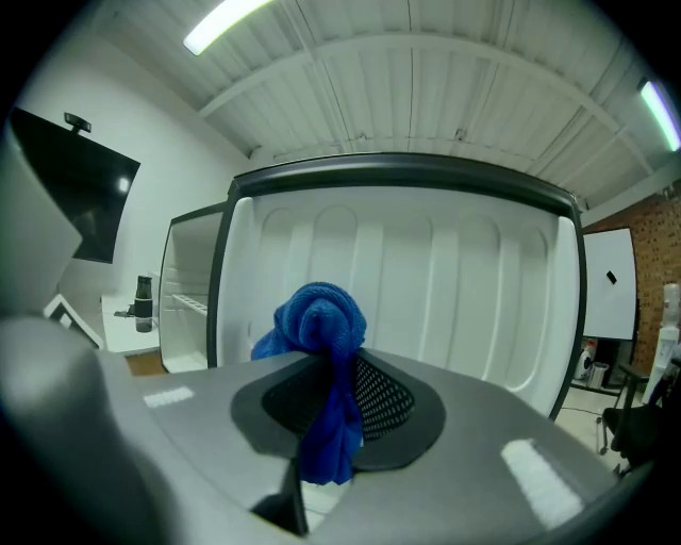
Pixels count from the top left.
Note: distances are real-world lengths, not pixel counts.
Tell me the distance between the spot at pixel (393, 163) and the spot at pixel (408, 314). about 4.8 inches
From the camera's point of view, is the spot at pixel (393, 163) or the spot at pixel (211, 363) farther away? the spot at pixel (211, 363)
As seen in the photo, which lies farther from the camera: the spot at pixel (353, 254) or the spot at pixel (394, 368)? the spot at pixel (353, 254)
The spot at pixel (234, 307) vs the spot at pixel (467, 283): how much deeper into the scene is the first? about 1.4 inches
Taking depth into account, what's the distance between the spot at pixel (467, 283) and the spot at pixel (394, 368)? about 3.4 inches
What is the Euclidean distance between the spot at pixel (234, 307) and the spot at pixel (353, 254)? about 4.9 inches
